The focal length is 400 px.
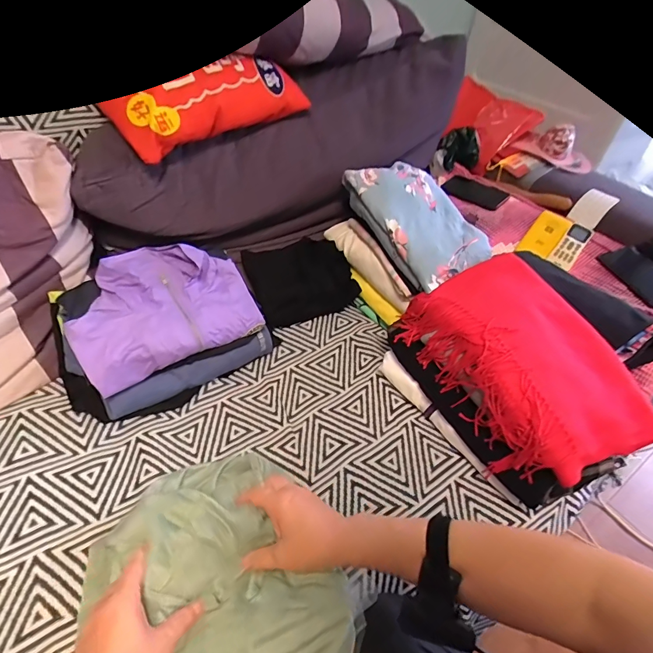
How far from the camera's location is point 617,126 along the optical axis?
2.833ft

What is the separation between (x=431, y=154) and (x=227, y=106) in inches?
20.21

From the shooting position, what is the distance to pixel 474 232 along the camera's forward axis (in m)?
0.753

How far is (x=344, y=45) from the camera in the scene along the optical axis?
0.763 metres

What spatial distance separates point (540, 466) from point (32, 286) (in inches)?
32.58

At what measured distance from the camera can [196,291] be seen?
0.687 m

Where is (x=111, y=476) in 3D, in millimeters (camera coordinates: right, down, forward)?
(-316, 221, 585)

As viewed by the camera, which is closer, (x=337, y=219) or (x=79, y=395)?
(x=79, y=395)

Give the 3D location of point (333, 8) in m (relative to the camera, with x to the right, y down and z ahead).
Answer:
(0.013, -0.549, 0.685)

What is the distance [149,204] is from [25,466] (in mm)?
460

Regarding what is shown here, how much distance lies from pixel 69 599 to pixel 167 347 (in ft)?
1.108

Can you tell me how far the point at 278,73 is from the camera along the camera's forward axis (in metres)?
0.730

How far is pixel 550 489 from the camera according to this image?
0.552 m

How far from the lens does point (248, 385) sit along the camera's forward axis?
74.1 cm

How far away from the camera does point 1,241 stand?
2.040 feet

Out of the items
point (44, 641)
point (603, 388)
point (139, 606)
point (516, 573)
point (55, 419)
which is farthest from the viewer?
point (55, 419)

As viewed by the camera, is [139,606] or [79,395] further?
[79,395]

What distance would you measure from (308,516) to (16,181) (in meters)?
0.672

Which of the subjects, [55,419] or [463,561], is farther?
[55,419]

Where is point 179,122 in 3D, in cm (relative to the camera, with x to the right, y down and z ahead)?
(-24.6, -34.1, 66.5)

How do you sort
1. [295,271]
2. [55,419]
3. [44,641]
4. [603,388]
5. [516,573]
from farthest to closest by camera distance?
[295,271], [55,419], [603,388], [44,641], [516,573]

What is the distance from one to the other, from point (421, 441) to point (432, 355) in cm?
14.9

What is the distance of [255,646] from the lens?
0.387 meters
